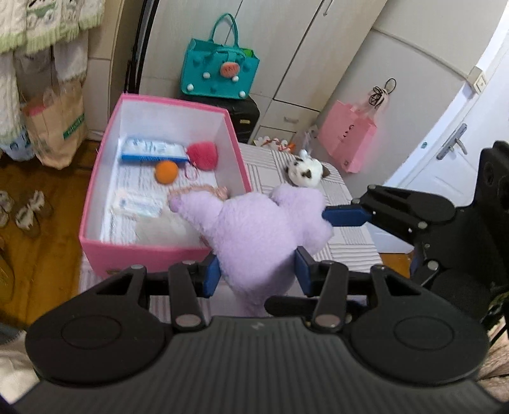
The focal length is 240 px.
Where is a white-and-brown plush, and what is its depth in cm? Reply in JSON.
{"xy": [305, 170], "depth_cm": 50.4}
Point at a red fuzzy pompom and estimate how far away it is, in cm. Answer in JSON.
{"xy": [203, 154], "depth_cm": 43.8}
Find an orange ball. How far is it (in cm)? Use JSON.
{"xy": [166, 172], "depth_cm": 37.7}
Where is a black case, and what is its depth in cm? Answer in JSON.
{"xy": [247, 118], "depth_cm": 101.9}
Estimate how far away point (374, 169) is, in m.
1.00
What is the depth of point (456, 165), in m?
0.90
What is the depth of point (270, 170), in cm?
54.7
